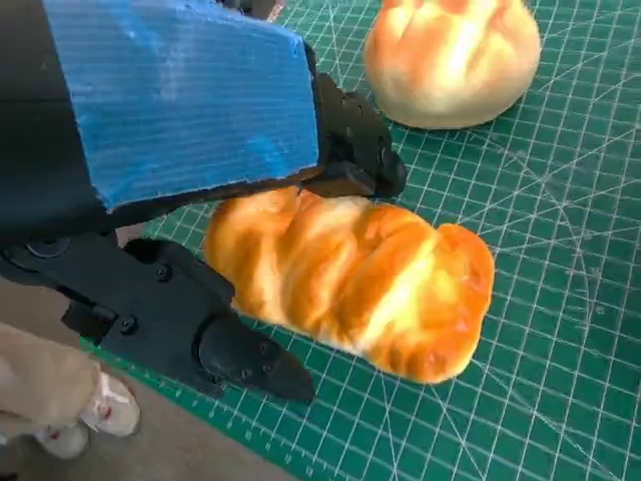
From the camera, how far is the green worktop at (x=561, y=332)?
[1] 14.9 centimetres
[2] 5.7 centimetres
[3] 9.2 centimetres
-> 1
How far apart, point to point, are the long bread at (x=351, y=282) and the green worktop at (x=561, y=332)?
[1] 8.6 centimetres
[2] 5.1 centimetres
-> 1
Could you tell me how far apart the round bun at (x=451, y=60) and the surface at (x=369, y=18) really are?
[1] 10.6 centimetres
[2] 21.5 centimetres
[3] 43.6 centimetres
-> 1
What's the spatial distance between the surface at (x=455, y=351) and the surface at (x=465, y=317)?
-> 1.1 centimetres
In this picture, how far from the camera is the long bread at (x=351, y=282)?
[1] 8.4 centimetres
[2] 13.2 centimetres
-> 2
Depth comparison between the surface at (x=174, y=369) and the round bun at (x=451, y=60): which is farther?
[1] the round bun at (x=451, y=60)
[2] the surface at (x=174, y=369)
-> 1
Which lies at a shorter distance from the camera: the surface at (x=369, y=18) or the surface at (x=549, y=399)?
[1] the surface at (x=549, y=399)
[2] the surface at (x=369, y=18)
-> 1
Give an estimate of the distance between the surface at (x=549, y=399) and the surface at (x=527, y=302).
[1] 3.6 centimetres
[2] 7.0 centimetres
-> 1
